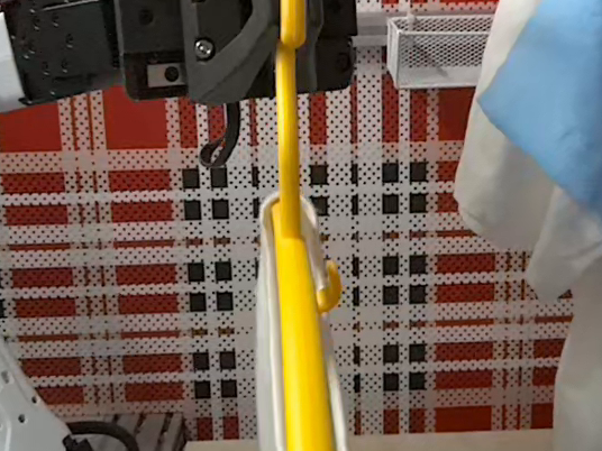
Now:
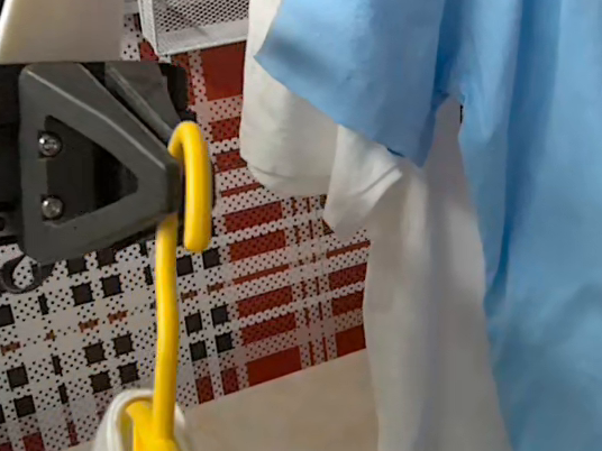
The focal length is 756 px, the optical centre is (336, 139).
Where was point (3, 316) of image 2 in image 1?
[225, 301]
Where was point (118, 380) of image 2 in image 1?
hidden
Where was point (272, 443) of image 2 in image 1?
out of view
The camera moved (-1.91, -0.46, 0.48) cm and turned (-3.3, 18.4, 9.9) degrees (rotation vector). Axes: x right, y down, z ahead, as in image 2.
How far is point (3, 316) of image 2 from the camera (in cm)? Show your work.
Match in image 1: (225, 301)
Lens distortion: small, but non-square pixels can throw off triangulation
Depth by eye ≈ 78.7 cm
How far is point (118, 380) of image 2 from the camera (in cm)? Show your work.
Match in image 1: hidden, so can't triangulate
Depth by eye ≈ 85.3 cm
